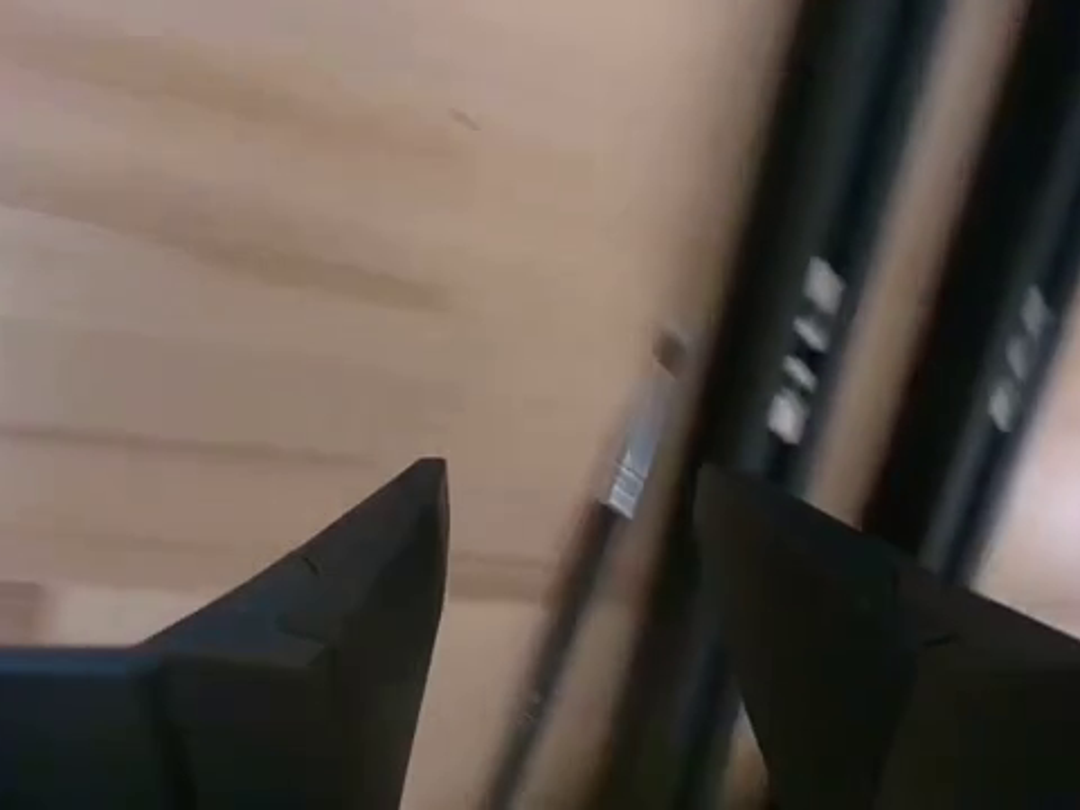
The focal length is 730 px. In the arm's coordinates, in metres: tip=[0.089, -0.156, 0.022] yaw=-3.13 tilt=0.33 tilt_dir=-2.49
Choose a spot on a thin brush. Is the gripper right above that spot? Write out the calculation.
Thin brush: at (624, 471)
Going straight down, the gripper lands at: (519, 471)
Gap right in the picture ≈ 0.023 m
Gap up in the picture ≈ -0.001 m
Picture right, in the arm's axes = (cos(yaw), sin(yaw)) = (cos(-3.13), sin(-3.13)) = (-1.000, -0.012)
Picture up, in the arm's axes = (-sin(yaw), cos(yaw)) = (0.012, -1.000)
Move = gap right * picture right + gap up * picture up = 0.023 * (-1.000, -0.012) + (-0.001) * (0.012, -1.000) = (-0.023, 0.001) m
Target = tip + move = (0.089, -0.156) + (-0.023, 0.001) = (0.066, -0.155) m
Distance to move = sqrt((-0.023)^2 + 0.001^2) = 0.023 m
Lined up (within 0.02 m)? 0.023 >= 0.02, so no
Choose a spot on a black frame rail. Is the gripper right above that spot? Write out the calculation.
Black frame rail: at (806, 248)
Going straight down, the gripper lands at: (519, 471)
Gap right in the picture ≈ 0.053 m
Gap up in the picture ≈ 0.043 m
Picture right, in the arm's axes = (cos(yaw), sin(yaw)) = (cos(-3.13), sin(-3.13)) = (-1.000, -0.012)
Picture up, in the arm's axes = (-sin(yaw), cos(yaw)) = (0.012, -1.000)
Move = gap right * picture right + gap up * picture up = 0.053 * (-1.000, -0.012) + 0.043 * (0.012, -1.000) = (-0.052, -0.044) m
Target = tip + move = (0.089, -0.156) + (-0.052, -0.044) = (0.037, -0.200) m
Distance to move = sqrt((-0.052)^2 + (-0.044)^2) = 0.068 m
Lined up (within 0.02 m)? 0.068 >= 0.02, so no
